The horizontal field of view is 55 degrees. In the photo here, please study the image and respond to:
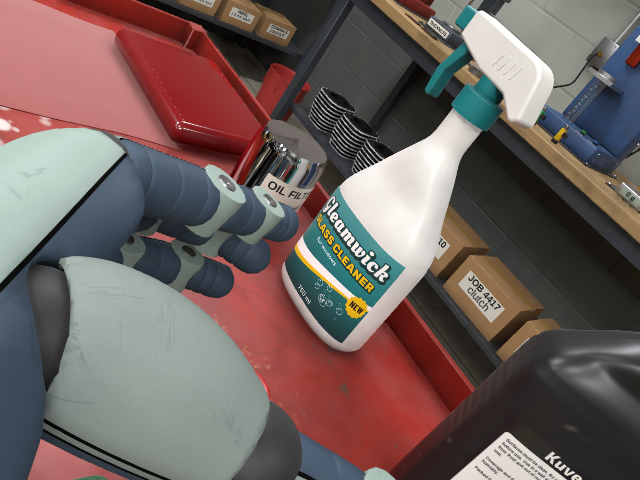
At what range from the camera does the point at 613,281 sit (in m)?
2.372

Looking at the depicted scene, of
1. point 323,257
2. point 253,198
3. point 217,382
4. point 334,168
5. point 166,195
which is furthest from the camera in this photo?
point 334,168

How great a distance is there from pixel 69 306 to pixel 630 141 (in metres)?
2.225

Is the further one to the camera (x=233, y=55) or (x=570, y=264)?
(x=233, y=55)

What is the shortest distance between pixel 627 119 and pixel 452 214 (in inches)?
26.64

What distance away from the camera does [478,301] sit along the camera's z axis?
2095mm

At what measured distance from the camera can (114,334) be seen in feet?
0.250

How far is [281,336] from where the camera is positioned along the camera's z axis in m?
0.479

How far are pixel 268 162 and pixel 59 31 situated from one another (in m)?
0.306

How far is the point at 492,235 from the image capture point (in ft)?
8.998

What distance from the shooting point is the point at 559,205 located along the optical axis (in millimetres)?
2543

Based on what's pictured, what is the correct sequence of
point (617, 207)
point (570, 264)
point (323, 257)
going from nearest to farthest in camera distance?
point (323, 257)
point (617, 207)
point (570, 264)

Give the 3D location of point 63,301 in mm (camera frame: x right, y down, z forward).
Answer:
(-32, 8, 77)

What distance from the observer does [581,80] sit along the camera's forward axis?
251.8cm

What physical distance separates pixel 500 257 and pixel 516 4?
3.741 feet

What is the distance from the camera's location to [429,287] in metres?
2.831

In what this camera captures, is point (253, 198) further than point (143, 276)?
Yes

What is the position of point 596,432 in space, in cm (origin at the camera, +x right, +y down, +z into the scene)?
(14.6, 10.1, 32.2)

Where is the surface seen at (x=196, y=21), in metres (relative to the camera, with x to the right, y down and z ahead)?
(-0.769, -1.360, 3.807)

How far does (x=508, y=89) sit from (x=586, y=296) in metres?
2.253

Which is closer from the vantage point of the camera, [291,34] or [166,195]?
[166,195]

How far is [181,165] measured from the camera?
5.38 inches

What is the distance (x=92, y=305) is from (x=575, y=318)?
262.5 centimetres
